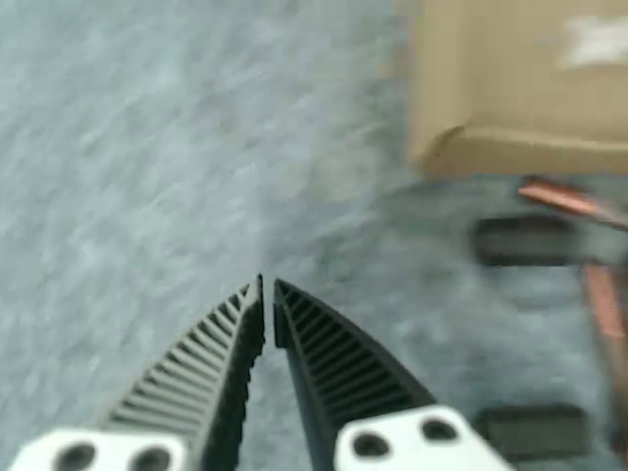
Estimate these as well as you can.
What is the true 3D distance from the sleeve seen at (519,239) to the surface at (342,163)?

roughly 6.8 cm

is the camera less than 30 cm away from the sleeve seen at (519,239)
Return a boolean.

true

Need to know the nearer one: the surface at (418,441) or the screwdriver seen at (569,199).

the surface at (418,441)

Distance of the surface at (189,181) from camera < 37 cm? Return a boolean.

true

